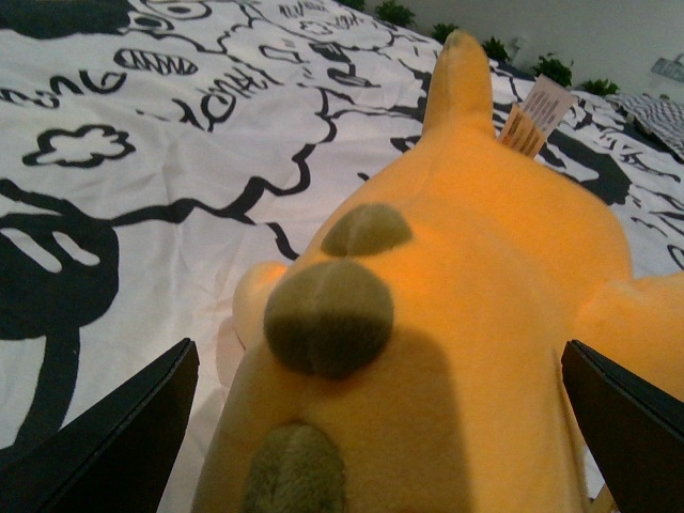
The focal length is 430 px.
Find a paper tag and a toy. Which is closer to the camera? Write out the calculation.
Paper tag: pixel (534, 112), depth ≈ 19.5 cm
Toy: pixel (461, 277), depth ≈ 8.8 cm
Compare the depths: 8.8 < 19.5
Closer to the camera: toy
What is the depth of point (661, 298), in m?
0.123
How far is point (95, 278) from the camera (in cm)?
20.8
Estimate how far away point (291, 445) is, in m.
0.064
